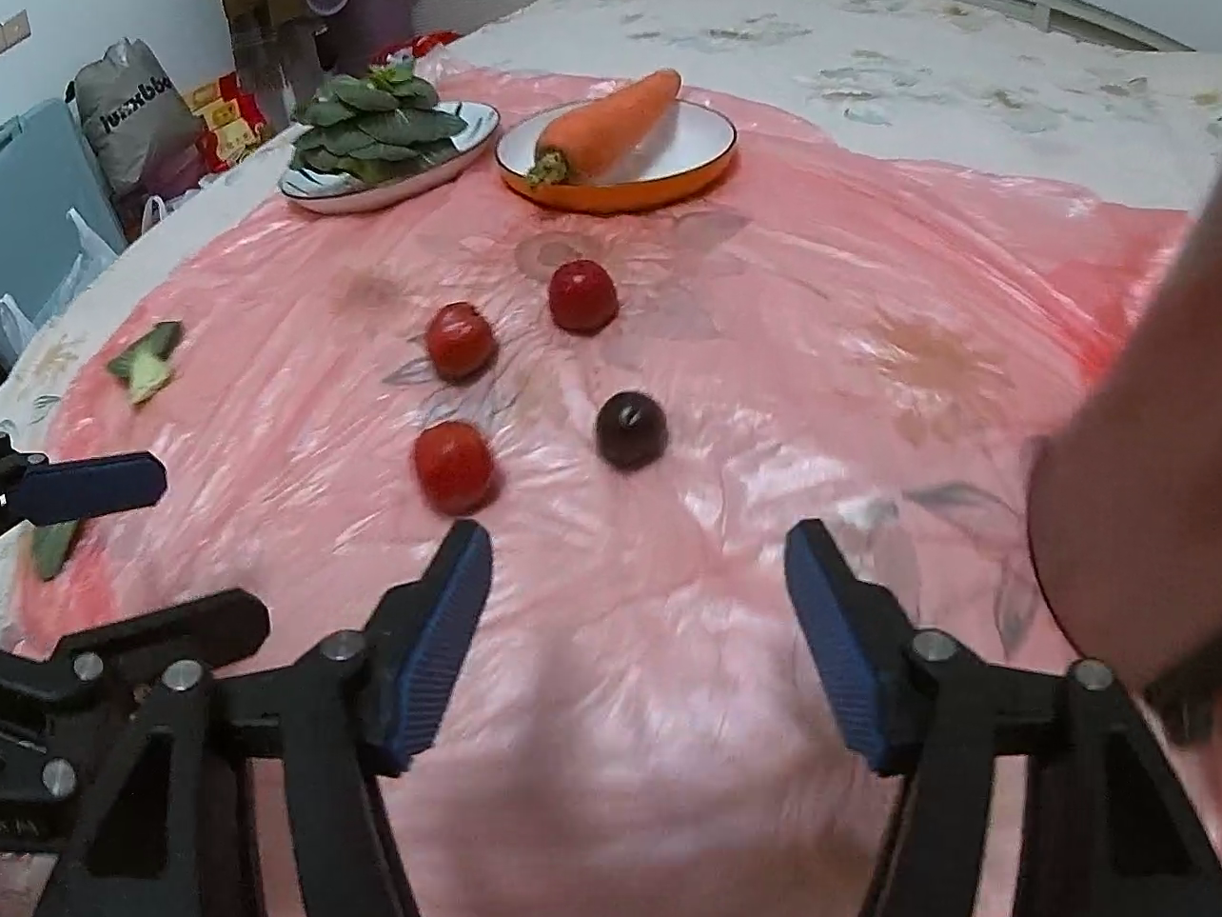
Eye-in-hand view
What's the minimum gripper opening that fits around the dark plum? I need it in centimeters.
2.7
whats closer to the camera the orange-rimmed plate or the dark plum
dark plum
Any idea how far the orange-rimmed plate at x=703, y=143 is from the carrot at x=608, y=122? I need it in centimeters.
7.4
